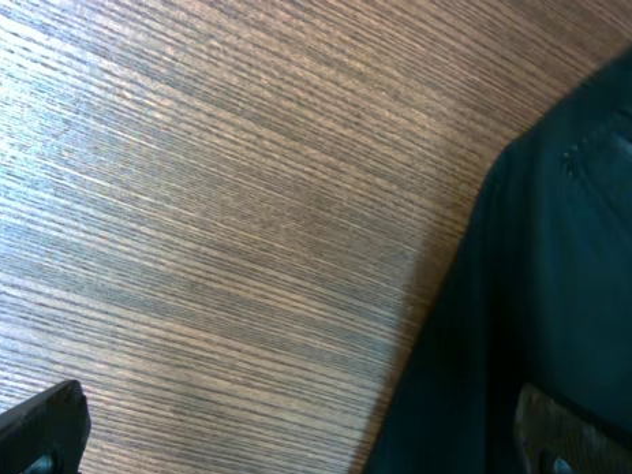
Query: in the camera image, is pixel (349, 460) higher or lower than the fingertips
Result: lower
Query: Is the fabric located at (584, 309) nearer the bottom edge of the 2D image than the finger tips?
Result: no
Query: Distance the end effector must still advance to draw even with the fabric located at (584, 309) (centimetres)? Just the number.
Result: 7.1
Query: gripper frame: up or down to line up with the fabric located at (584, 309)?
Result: down
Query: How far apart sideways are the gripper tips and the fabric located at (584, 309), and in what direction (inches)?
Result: 4.3 to the right
